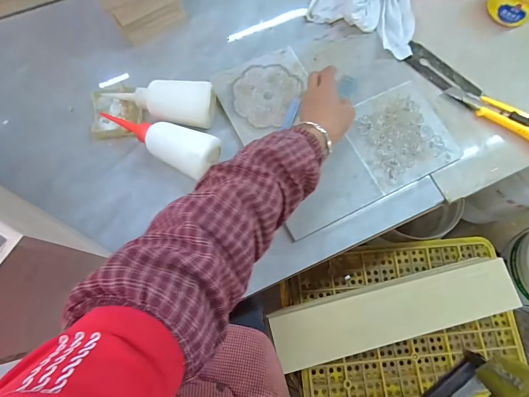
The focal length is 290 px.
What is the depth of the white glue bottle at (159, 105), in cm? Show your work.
Edge pixels: (104, 94), (213, 112)
Actual span ≈ 16.5 cm
Apparent span = √((213 − 104)² + (112 − 94)²) = 110 px
Distance = focal length × actual span ÷ apparent span = 290 × 16.5 ÷ 110 = 43.5 cm
